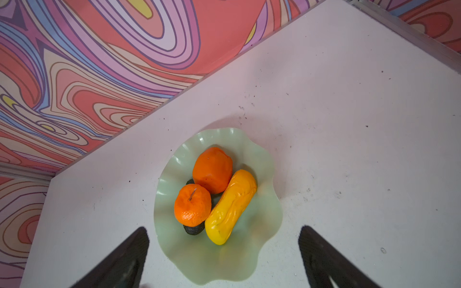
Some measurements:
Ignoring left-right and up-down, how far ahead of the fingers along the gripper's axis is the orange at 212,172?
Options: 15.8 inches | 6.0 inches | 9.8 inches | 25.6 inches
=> 6.0 inches
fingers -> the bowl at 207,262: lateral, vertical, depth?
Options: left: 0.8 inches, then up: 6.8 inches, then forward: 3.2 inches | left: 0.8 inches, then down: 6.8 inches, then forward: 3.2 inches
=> left: 0.8 inches, then down: 6.8 inches, then forward: 3.2 inches
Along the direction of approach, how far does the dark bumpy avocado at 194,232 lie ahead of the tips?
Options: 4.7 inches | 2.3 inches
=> 4.7 inches
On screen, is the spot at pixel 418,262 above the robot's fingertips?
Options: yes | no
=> no
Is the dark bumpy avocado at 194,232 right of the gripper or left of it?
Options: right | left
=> left
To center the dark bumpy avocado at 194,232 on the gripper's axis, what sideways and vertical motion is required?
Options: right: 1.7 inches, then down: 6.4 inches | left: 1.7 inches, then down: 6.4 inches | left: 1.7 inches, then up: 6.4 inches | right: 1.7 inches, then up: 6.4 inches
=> left: 1.7 inches, then down: 6.4 inches
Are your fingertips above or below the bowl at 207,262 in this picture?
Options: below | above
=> above
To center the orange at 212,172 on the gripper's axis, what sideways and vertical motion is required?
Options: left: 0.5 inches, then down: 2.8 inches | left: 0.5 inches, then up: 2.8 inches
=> left: 0.5 inches, then down: 2.8 inches
